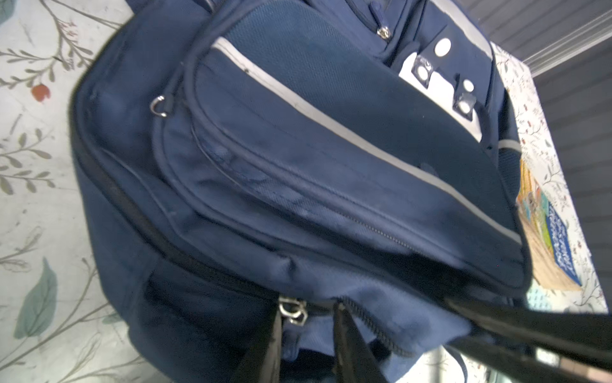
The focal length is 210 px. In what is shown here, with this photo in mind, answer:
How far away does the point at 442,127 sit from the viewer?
15.9 cm

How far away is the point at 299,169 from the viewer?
9.7cm

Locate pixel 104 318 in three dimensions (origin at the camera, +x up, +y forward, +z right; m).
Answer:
(-0.066, 0.120, -0.113)

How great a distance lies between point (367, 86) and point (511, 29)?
64.3 cm

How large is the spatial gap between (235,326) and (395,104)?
153mm

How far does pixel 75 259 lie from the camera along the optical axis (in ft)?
0.393

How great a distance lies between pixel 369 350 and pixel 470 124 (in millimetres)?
249

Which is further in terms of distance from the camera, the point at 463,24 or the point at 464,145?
the point at 463,24

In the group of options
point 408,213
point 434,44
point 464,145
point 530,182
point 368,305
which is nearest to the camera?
point 368,305

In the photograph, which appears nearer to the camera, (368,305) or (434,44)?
(368,305)

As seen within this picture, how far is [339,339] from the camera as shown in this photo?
7.1 cm

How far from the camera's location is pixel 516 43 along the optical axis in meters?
0.543

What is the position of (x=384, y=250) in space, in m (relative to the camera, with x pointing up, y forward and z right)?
(-0.028, 0.107, 0.039)

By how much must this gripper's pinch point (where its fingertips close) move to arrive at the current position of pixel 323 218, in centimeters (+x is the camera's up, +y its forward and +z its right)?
(3.9, 0.8, 0.9)

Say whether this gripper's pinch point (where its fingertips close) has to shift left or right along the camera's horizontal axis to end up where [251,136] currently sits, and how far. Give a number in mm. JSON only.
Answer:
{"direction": "left", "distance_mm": 24}

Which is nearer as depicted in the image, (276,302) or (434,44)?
(276,302)

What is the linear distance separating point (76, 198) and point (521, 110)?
72.1cm

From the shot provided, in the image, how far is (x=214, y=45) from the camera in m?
0.111

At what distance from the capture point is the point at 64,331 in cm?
11.2

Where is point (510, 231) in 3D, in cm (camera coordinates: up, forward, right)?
(-2.4, 14.0, 13.4)

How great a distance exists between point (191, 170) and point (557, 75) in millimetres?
898

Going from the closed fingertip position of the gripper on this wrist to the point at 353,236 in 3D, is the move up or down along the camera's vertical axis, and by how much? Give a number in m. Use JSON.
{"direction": "up", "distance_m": 0.030}

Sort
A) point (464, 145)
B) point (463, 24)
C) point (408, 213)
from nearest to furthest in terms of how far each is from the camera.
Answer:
1. point (408, 213)
2. point (464, 145)
3. point (463, 24)

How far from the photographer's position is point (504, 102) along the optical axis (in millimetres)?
270

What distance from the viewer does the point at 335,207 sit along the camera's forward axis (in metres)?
0.099

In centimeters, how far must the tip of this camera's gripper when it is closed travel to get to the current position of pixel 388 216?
5.7

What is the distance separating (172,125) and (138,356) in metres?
0.124
